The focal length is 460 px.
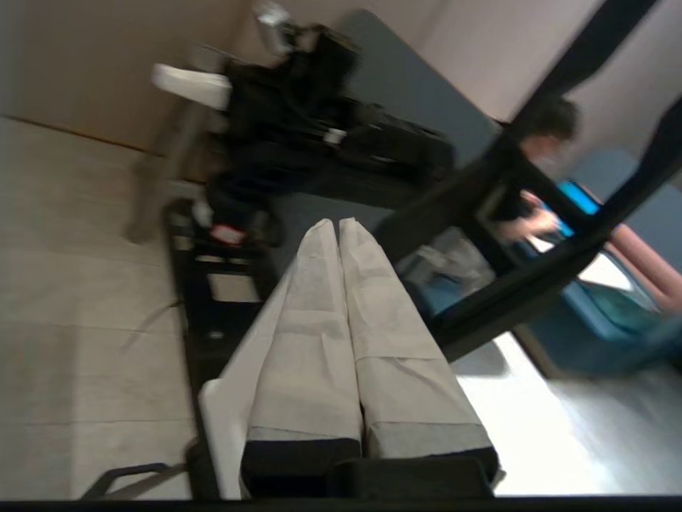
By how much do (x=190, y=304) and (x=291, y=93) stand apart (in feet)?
0.97

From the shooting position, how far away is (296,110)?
587mm

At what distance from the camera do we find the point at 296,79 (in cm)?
57.6

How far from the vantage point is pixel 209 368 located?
528 mm

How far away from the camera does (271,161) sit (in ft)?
2.03

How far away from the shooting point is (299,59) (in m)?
0.56

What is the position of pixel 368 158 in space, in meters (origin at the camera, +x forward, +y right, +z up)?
(0.707, 0.039, 0.146)

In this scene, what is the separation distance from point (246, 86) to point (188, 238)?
0.23 m

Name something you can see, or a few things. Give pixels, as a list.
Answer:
- seated person [540,146]

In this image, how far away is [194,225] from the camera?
2.202 ft

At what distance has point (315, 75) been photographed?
1.872 feet

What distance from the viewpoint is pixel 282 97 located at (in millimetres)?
579

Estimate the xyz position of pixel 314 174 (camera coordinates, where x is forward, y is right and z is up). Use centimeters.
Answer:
(66.9, -4.1, 11.7)
